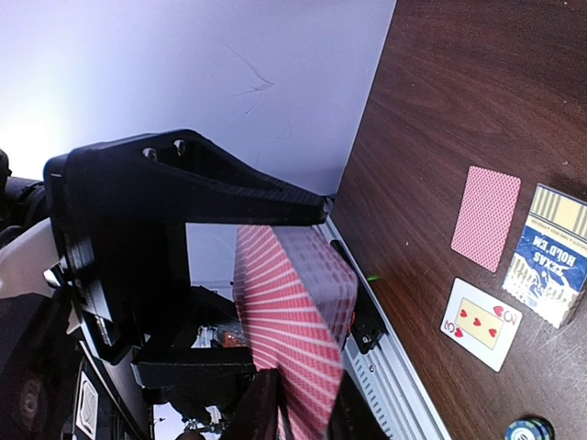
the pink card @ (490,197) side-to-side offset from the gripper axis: 177 mm to the right.
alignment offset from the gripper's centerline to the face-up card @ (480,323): 173 mm to the right, 107 mm down.
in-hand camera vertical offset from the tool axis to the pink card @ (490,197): 3 mm up.
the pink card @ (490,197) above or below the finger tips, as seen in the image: Above.
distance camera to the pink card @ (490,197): 252 mm.
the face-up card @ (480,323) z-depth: 252 mm.
